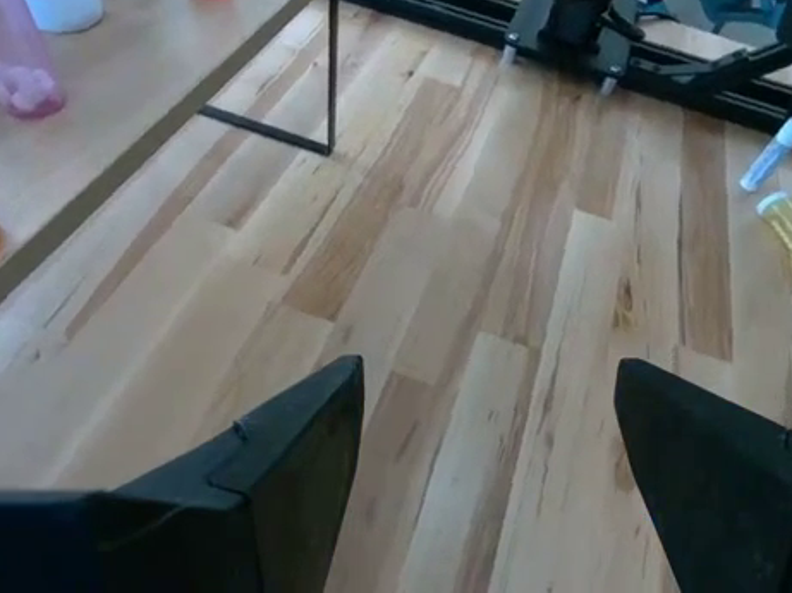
Would shifting the gripper to the left, as the camera sees it, shrink its sideways misalignment with the pink bottle at [28, 83]?
Options: yes | no
yes
If the gripper and the pink bottle at [28, 83] were listed in the camera's left-to-right order, would the pink bottle at [28, 83] come last?
Options: yes | no
no
